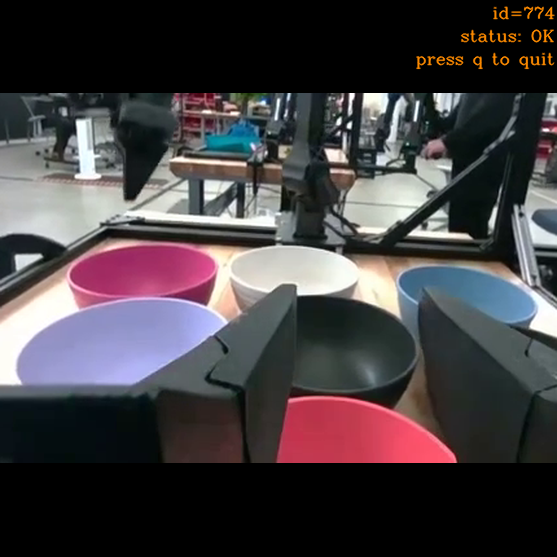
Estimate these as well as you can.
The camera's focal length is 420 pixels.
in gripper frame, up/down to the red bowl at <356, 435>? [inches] Should be 6.2 inches down.
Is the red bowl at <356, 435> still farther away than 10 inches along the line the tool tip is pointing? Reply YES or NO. NO.
